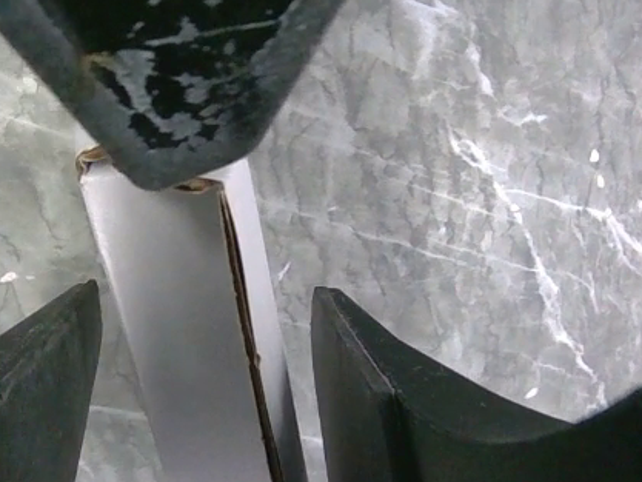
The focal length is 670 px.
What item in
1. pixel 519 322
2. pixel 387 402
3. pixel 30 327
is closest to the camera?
pixel 387 402

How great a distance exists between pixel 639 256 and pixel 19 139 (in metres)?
0.230

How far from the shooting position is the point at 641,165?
0.258 meters

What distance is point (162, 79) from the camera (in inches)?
2.12

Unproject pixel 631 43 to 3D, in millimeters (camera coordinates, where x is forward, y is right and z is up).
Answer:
(238, 104, 67)

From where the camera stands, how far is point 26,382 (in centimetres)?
9.2

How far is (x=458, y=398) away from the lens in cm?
8.6

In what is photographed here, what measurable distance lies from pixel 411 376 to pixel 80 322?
0.217ft

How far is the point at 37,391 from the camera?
9.7 centimetres

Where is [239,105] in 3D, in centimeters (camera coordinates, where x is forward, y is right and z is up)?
(6.0, -0.8, 1.2)

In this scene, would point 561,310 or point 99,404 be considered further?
point 561,310

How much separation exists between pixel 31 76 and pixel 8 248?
0.152ft

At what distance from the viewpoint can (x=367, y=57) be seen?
0.198m

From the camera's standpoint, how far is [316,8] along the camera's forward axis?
53 mm

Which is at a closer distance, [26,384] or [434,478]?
[434,478]

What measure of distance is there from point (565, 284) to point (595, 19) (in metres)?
0.094

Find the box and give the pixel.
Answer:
(182, 361)

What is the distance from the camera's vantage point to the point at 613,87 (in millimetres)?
241
